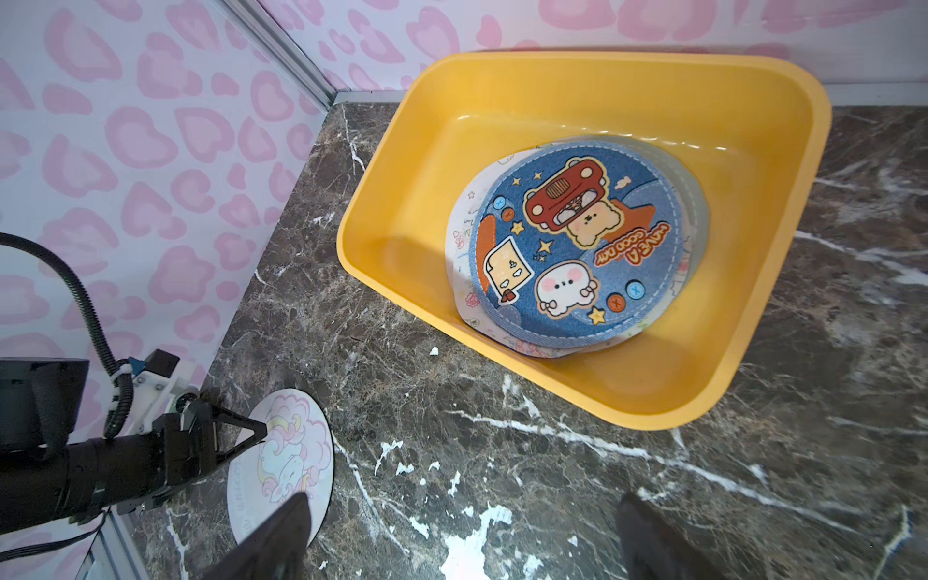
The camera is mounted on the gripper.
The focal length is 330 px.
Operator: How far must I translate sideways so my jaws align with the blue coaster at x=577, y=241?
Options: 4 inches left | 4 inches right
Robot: 4 inches right
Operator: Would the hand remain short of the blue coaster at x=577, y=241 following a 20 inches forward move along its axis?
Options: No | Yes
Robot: No
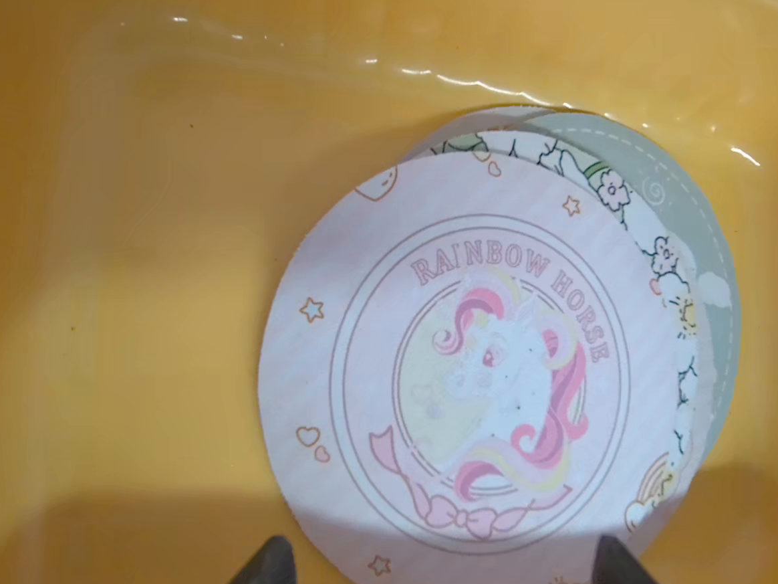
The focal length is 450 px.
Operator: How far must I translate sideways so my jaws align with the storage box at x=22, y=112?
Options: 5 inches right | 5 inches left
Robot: 5 inches left
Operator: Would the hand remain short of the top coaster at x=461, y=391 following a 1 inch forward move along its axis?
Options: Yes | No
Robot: Yes
